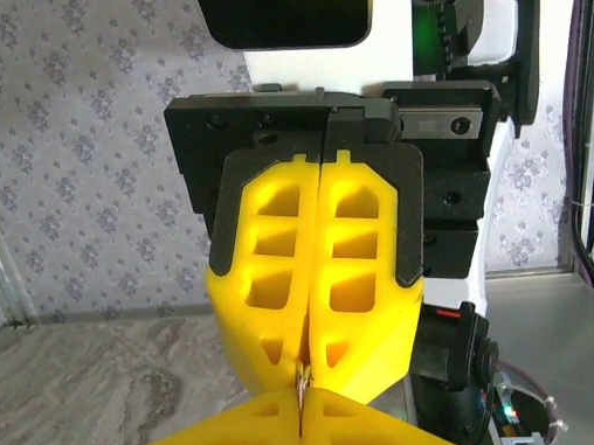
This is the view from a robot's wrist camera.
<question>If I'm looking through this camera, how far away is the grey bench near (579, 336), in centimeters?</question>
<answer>It's roughly 57.8 cm from the lens.</answer>
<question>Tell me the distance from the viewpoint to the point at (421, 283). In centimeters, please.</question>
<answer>Estimated at 10.2 cm.</answer>
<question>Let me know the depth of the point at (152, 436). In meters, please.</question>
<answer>Its depth is about 0.528 m.</answer>
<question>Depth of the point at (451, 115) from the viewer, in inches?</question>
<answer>That's 5.5 in.</answer>
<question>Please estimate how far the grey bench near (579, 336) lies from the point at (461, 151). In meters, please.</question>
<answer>Just about 0.556 m.</answer>
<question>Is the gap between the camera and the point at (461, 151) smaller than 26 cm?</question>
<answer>yep</answer>
